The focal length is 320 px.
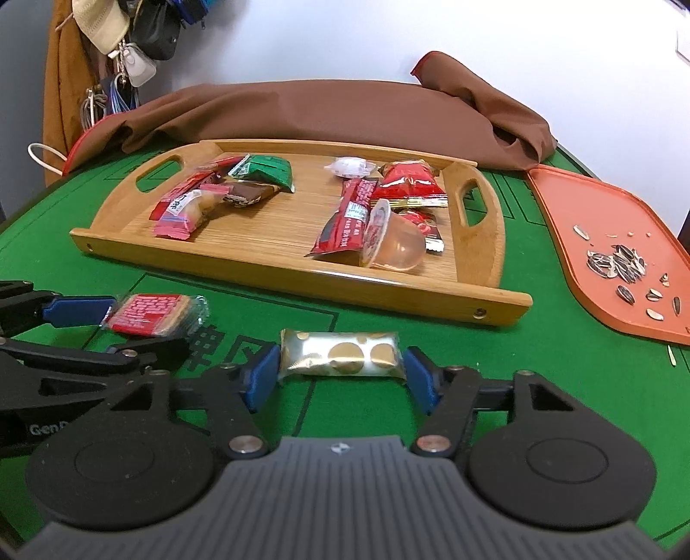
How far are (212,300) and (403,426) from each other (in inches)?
5.68

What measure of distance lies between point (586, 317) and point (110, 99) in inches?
44.66

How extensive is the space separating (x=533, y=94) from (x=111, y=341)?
107.2 cm

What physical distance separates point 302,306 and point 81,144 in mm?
559

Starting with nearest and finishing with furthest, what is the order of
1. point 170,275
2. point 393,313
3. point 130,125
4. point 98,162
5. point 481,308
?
1. point 481,308
2. point 393,313
3. point 170,275
4. point 130,125
5. point 98,162

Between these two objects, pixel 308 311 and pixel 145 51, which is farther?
pixel 145 51

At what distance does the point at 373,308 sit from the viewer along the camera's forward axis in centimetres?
20.1

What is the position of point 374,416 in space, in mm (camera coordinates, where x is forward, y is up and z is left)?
(146, -69, -17)

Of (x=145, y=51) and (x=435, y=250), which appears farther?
(x=145, y=51)

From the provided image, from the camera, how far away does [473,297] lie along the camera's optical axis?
173 mm

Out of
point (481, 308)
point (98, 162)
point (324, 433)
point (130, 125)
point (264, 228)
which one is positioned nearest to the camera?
point (324, 433)

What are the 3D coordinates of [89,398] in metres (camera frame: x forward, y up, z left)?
(0.077, -0.041, 0.083)

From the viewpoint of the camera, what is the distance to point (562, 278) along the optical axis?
231mm

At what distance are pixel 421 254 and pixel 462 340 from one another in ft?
0.202

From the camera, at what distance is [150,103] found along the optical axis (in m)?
0.464

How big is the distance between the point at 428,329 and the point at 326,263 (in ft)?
0.241

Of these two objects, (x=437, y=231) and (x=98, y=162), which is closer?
(x=437, y=231)

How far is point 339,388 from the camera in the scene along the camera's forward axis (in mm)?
150

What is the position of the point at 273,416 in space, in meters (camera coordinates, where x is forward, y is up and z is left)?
(0.144, -0.069, 0.033)

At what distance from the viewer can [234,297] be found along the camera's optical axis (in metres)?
0.207

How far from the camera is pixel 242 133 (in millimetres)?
453

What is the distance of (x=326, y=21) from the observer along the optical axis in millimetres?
736

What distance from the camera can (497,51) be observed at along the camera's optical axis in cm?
67.1
